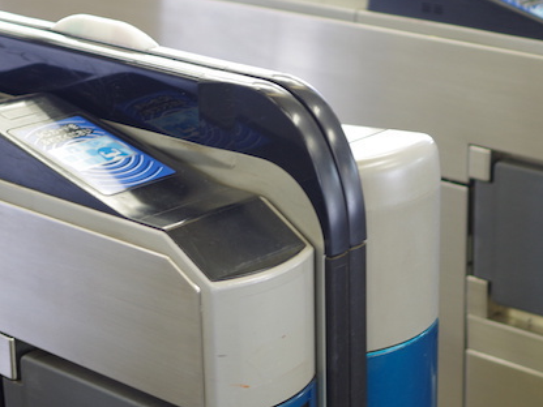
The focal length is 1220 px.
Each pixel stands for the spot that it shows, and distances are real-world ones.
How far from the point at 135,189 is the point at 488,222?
2.89 feet

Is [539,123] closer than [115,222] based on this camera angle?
No

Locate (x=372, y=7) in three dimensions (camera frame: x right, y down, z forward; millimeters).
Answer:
(171, -332, 2051)

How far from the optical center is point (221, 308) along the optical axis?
1153 mm

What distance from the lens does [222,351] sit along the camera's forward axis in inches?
45.9

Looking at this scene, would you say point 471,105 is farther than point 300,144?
Yes

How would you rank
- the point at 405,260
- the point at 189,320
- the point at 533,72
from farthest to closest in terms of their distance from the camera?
1. the point at 533,72
2. the point at 405,260
3. the point at 189,320

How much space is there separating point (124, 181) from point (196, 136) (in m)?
0.11

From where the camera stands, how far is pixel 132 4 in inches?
91.1

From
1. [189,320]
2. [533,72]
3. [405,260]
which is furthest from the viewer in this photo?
[533,72]

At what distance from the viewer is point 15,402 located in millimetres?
1404

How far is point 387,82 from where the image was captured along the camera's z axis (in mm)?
2029

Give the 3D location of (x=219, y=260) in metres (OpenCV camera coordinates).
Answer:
(-0.05, 0.06, 1.18)

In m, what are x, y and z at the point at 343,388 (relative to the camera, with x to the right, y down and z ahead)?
(0.08, 0.20, 1.30)

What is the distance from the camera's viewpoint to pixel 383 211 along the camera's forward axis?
4.44 feet

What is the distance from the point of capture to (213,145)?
4.40 feet

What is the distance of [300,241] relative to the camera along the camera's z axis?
1251 mm

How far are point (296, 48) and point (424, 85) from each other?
9.9 inches

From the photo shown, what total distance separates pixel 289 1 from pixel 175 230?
100cm

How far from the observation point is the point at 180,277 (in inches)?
45.8

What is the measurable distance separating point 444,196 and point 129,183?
87 centimetres

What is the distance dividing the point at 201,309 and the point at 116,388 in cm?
19

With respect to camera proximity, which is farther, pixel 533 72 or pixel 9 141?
pixel 533 72
